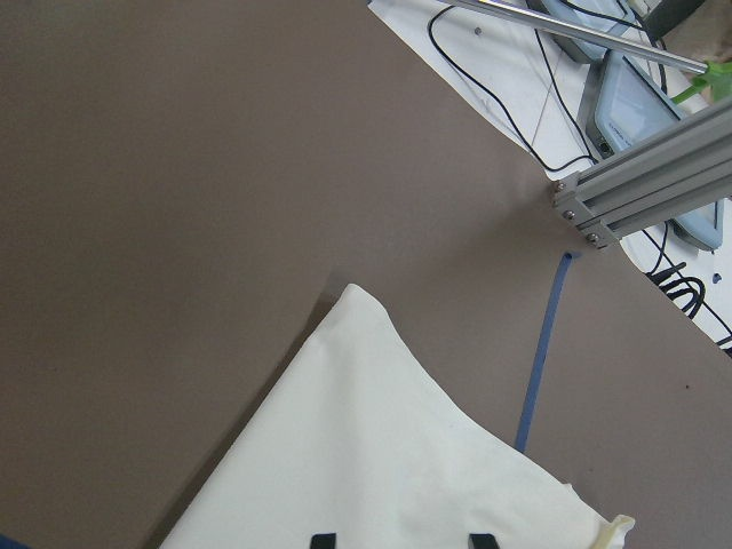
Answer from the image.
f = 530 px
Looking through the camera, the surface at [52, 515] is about 21.0 centimeters away.
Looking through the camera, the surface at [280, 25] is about 35.5 centimeters away.
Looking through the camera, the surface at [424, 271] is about 36.0 centimeters away.
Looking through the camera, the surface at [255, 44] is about 33.9 centimeters away.
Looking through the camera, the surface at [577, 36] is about 71.3 centimeters away.
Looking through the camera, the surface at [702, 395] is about 51.1 centimeters away.
